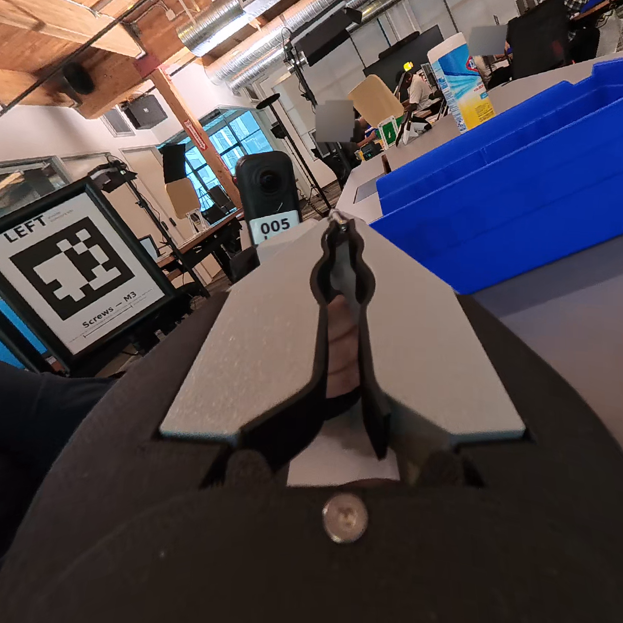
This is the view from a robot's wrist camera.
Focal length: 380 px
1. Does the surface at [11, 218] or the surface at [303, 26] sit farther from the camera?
The surface at [303, 26].
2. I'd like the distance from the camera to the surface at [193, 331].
3.5 inches.
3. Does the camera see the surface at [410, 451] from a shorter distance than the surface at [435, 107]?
Yes.
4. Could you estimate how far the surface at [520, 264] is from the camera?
11.7 inches.
